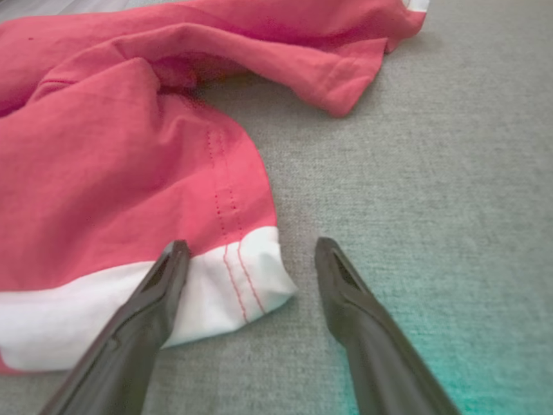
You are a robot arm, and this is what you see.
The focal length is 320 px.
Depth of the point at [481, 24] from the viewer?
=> Its depth is about 8.7 in.
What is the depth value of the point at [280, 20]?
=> Its depth is about 6.4 in.
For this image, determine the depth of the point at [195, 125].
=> About 5.0 in.
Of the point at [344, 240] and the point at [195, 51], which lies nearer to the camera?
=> The point at [344, 240], by the look of it.
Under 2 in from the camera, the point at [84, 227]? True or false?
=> false
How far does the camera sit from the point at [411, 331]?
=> Looks like 3.6 in.
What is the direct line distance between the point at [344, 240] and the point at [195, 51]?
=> That's roughly 3.9 in.
